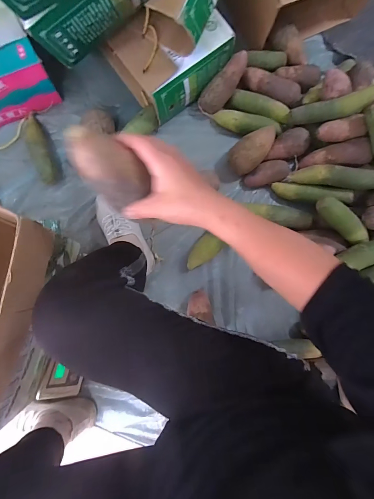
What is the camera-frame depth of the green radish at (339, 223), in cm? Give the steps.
Opposite edges: (320, 199), (365, 241)
Physical span across the view ≈ 15.5 cm
Span in pixels = √((365 − 320)² + (241 − 199)²) = 62 px
Focal length ≈ 270 px
Distance = focal length × physical span ÷ span in pixels = 270 × 15.5 ÷ 62 = 67.5 cm
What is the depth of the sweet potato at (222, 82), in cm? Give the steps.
Opposite edges: (246, 51), (202, 111)
Physical span across the view ≈ 20.1 cm
Span in pixels = √((246 − 202)² + (111 − 51)²) = 74 px
Distance = focal length × physical span ÷ span in pixels = 270 × 20.1 ÷ 74 = 73.3 cm
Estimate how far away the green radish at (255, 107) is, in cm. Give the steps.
Opposite edges: (231, 97), (289, 115)
Physical span across the view ≈ 17.2 cm
Span in pixels = √((289 − 231)² + (115 − 97)²) = 61 px
Distance = focal length × physical span ÷ span in pixels = 270 × 17.2 ÷ 61 = 76.1 cm
